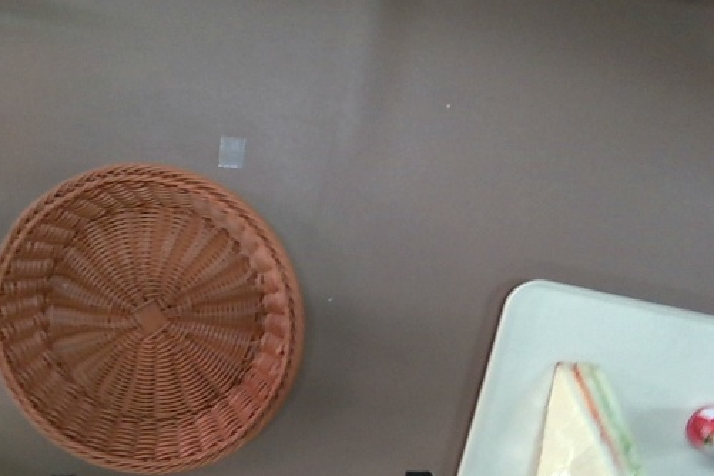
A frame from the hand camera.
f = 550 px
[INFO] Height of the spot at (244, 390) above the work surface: 0.031 m
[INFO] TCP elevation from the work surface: 0.401 m
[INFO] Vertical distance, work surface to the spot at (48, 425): 0.052 m
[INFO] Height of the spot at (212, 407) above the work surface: 0.021 m
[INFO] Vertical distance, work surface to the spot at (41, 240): 0.044 m
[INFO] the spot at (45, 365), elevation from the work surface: 0.022 m
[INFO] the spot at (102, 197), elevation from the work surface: 0.039 m
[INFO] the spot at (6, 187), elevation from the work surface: 0.000 m
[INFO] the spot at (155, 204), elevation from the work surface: 0.016 m
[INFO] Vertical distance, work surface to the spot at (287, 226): 0.000 m
